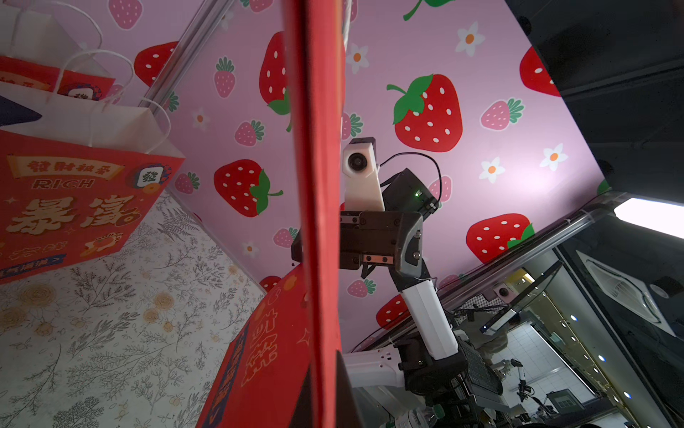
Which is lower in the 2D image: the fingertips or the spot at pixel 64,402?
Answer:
the spot at pixel 64,402
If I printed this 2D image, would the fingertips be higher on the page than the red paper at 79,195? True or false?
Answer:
false
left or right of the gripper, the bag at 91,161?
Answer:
left
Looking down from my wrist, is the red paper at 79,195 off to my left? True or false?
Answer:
true
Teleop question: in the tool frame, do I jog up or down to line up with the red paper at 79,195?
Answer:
down
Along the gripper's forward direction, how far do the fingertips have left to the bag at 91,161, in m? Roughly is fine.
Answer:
roughly 0.24 meters
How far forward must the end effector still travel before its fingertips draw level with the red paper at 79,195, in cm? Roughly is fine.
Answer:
roughly 25 centimeters
